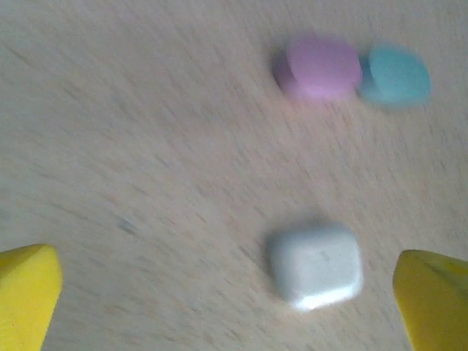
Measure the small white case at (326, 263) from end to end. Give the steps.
Actual span ~ 5.7 cm
Opposite edges: (273, 277), (360, 256)
Span in the image = sqrt((360 - 273)**2 + (277 - 256)**2) = 89 px
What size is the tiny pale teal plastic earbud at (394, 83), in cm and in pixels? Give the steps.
Actual span ~ 4.6 cm
Opposite edges: (393, 107), (398, 47)
Span in the image = sqrt((398 - 393)**2 + (107 - 47)**2) = 60 px
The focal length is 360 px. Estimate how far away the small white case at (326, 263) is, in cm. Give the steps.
Depth = focal length * actual span / span in the image = 360 * 5.7 / 89 = 23.1 cm
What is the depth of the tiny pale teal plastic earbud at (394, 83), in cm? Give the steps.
Depth = focal length * actual span / span in the image = 360 * 4.6 / 60 = 27.6 cm
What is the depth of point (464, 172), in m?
0.299
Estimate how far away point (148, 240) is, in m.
0.200
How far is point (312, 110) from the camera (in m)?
0.259
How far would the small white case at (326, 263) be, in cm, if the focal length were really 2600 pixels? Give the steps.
Depth = focal length * actual span / span in the image = 2600 * 5.7 / 89 = 166.5 cm
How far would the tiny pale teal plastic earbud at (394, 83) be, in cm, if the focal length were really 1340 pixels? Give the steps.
Depth = focal length * actual span / span in the image = 1340 * 4.6 / 60 = 102.7 cm
